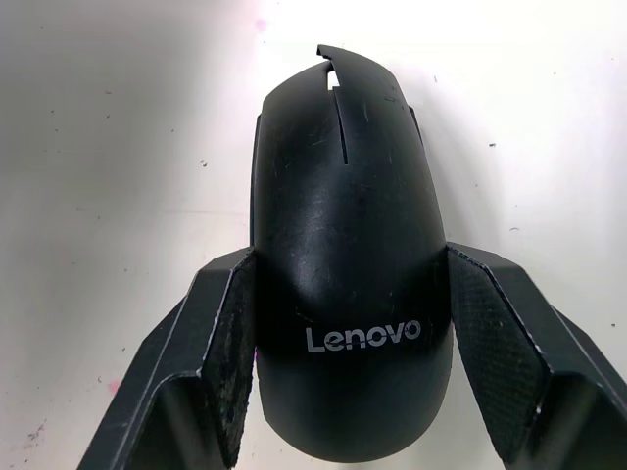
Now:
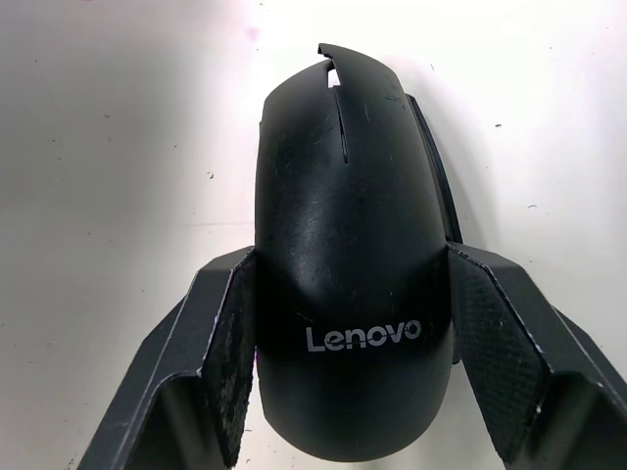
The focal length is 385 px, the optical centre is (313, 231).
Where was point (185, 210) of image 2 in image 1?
[177, 195]
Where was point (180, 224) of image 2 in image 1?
[172, 210]
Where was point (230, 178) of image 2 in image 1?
[225, 166]
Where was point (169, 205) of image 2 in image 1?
[162, 189]
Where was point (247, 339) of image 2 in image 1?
on the gripper
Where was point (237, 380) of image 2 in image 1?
on the gripper
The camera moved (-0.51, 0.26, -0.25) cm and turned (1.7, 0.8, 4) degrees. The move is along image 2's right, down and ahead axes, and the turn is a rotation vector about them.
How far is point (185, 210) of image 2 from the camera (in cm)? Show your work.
In image 1: (177, 195)
Lens distortion: small
With the camera's turn undone = (177, 195) rotated by (-1.7, -0.8, -4) degrees = (169, 216)
Disparity in x = 169 − 185 = -16 px
Pixels from centre = 169 − 313 = -144 px
Depth = (focal length × move right − pixels from centre × move ahead) ÷ disparity = (385 × (-0.51) − (-144) × (-0.25)) ÷ (-16) = (-196.35 − 36) ÷ (-16) = -232.35 ÷ (-16) = 14.5 cm
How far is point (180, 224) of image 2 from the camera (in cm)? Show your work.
In image 1: (172, 210)
Lens distortion: small
With the camera's turn undone = (172, 210) rotated by (-1.7, -0.8, -4) degrees = (165, 231)
Disparity in x = 165 − 180 = -15 px
Pixels from centre = 165 − 313 = -148 px
Depth = (focal length × move right − pixels from centre × move ahead) ÷ disparity = (385 × (-0.51) − (-148) × (-0.25)) ÷ (-15) = (-196.35 − 37) ÷ (-15) = -233.35 ÷ (-15) = 15.6 cm
